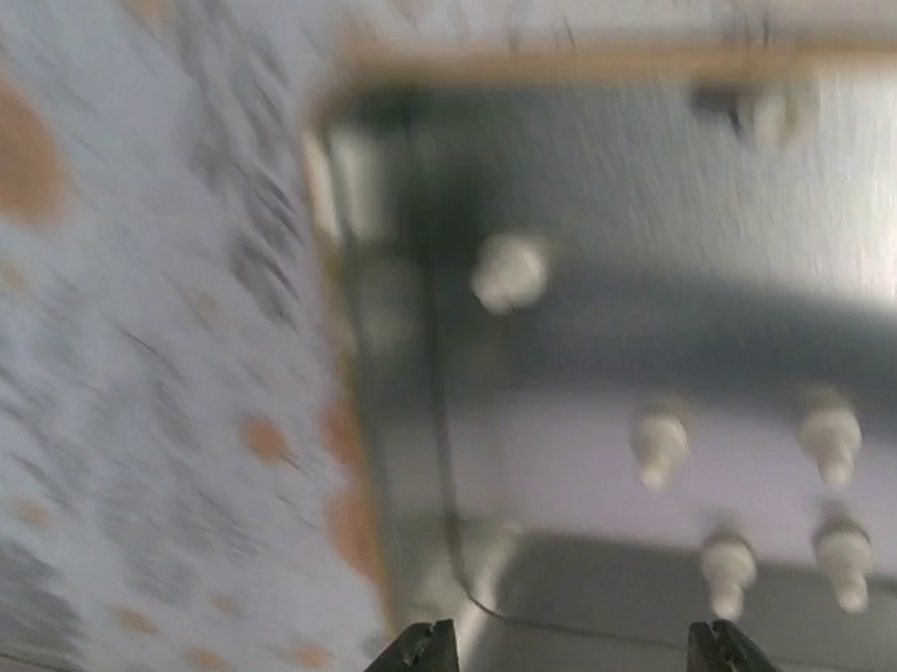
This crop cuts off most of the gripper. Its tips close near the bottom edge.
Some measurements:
Is the separation between the tin at (349, 334) and the tool tip below 53 mm?
Answer:
No.
